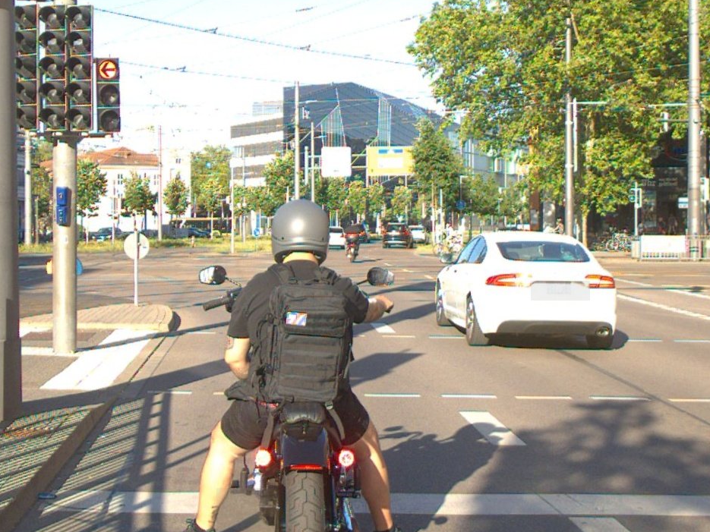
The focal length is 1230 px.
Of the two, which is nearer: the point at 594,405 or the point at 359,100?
the point at 594,405

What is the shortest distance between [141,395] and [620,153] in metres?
55.4

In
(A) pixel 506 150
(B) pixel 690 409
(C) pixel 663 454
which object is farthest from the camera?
(A) pixel 506 150

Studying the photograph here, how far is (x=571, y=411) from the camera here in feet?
33.6

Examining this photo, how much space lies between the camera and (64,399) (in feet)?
33.4

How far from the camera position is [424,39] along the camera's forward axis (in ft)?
214

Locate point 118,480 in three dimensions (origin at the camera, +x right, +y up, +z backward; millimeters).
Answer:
(-1423, -1229, -7353)

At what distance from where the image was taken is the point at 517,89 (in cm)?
6587

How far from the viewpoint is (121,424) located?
921 centimetres

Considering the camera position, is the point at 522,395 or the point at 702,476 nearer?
the point at 702,476

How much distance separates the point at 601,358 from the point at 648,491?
7577mm

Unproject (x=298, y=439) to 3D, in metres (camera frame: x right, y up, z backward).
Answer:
(-0.22, -0.65, -4.86)

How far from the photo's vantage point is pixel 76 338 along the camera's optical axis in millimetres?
13864

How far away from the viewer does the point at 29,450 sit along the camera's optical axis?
24.6 ft

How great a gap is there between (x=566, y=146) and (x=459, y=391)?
54188mm

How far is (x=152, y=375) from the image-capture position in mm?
12136

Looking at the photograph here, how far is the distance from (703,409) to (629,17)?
53118 millimetres

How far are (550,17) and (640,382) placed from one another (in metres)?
51.6

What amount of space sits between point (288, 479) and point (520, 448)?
394 centimetres

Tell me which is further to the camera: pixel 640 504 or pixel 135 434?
pixel 135 434

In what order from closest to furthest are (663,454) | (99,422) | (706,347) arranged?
(663,454) → (99,422) → (706,347)

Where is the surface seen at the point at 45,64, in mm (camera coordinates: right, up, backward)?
(-3479, 2164, -13585)

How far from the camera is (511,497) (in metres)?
7.11
